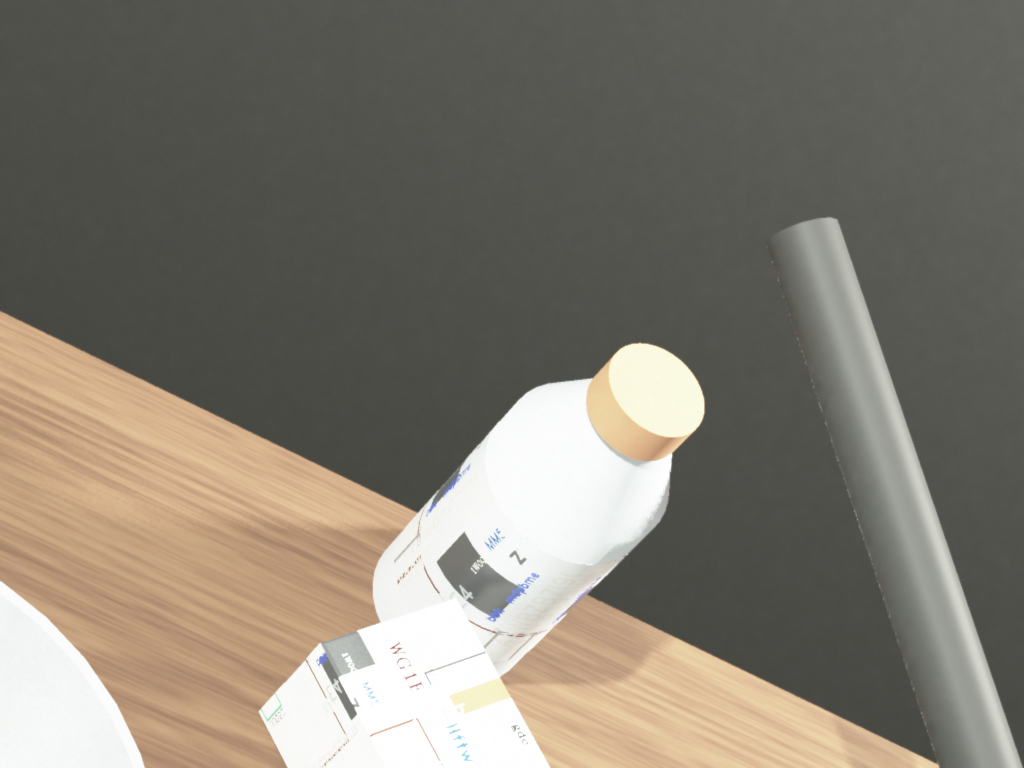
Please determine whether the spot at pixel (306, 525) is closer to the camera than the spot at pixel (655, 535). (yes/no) Yes.
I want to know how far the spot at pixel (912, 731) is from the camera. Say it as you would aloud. One thousand four hundred twenty-eight millimetres.
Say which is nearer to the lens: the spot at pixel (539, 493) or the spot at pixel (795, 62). The spot at pixel (539, 493).
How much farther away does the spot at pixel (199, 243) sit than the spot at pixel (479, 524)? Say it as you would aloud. Four hundred sixty-eight millimetres.
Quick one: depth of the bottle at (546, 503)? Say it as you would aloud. Seven hundred sixty-eight millimetres.
